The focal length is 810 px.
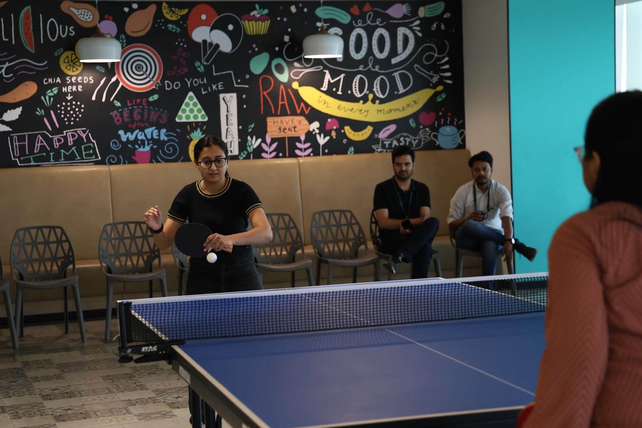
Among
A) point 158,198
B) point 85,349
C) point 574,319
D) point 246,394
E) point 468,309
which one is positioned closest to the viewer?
point 574,319

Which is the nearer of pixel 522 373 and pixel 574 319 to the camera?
pixel 574 319

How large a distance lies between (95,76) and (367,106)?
104 inches

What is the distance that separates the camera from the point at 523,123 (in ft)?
25.2

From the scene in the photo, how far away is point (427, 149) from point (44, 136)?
12.3 ft

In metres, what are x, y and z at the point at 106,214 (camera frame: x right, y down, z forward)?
(-1.95, 0.01, 7.40)

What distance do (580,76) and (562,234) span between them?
266 inches

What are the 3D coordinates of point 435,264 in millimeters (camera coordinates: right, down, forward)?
(985, 432, 7010)

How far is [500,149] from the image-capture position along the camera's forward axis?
7844 millimetres

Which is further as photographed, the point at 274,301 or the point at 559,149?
the point at 559,149

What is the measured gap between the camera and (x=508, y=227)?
6.79 meters

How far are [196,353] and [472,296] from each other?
1361 millimetres

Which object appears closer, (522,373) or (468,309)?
(522,373)

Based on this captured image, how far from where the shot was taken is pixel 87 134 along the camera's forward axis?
24.8 feet

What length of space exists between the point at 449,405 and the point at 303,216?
19.3 feet

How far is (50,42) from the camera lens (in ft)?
24.1

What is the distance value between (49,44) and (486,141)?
4241 mm

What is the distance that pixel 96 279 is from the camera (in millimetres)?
6937

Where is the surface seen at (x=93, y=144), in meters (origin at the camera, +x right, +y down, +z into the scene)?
(-2.11, -0.64, 7.56)

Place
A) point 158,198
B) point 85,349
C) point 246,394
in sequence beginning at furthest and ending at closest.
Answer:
point 158,198 > point 85,349 > point 246,394

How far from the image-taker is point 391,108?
828 centimetres

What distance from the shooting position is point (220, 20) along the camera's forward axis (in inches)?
304

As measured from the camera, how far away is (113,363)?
566 centimetres
